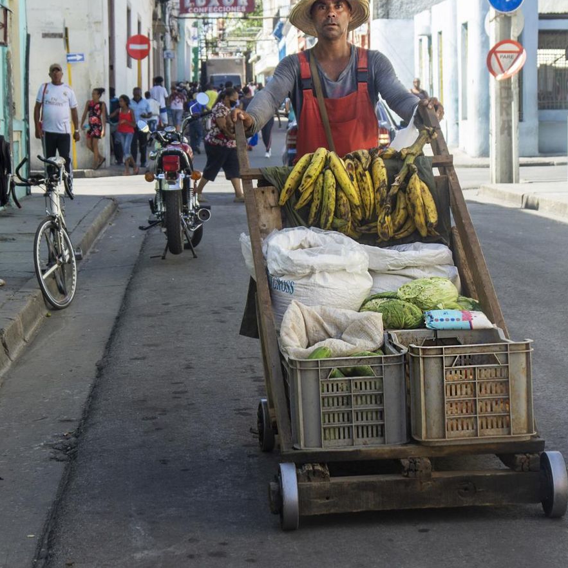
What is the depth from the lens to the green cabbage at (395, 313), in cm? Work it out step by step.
Opposite edges: (361, 310), (422, 310)
Actual size across the line of sight ≈ 23.8 cm
Size in the image = 422 - 361 = 61 px
Focal length ≈ 1180 px
Depth = focal length × actual size / size in the image = 1180 × 23.8 / 61 = 460.4 cm
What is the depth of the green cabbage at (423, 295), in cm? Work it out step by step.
Opposite edges: (397, 296), (458, 290)
Actual size across the line of sight ≈ 24.5 cm
Size in the image = √((458 - 397)² + (296 - 290)²) = 61 px
Depth = focal length × actual size / size in the image = 1180 × 24.5 / 61 = 473.9 cm
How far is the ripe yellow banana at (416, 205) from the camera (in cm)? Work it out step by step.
Opposite edges: (415, 173), (422, 236)
Actual size across the line of sight ≈ 27.6 cm
Size in the image = √((422 - 415)² + (236 - 173)²) = 63 px
Depth = focal length × actual size / size in the image = 1180 × 27.6 / 63 = 517.0 cm
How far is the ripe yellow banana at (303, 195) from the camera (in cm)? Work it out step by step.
Opposite edges: (310, 180), (300, 208)
Actual size across the line of sight ≈ 13.0 cm
Size in the image = √((310 - 300)² + (208 - 180)²) = 30 px
Depth = focal length × actual size / size in the image = 1180 × 13.0 / 30 = 511.3 cm
